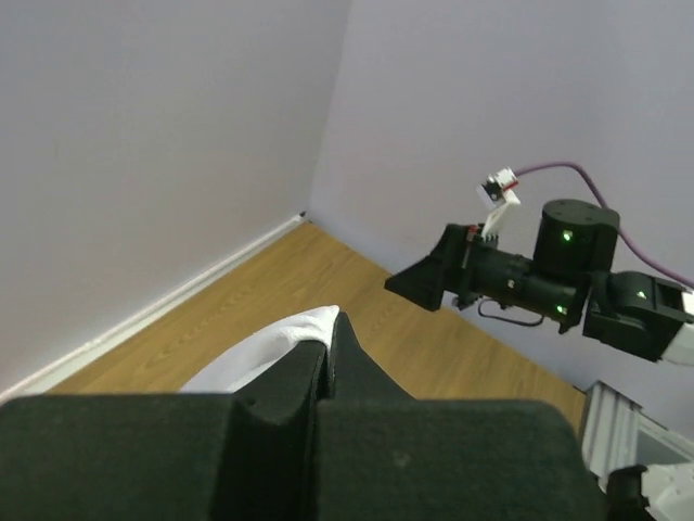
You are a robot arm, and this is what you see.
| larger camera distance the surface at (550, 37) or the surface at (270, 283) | the surface at (270, 283) |
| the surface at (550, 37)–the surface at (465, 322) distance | 53.7 cm |
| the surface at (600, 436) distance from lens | 76.2 cm |
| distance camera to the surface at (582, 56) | 62.1 cm |
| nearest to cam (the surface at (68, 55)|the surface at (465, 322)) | the surface at (68, 55) |
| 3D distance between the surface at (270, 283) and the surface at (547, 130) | 56.8 cm |
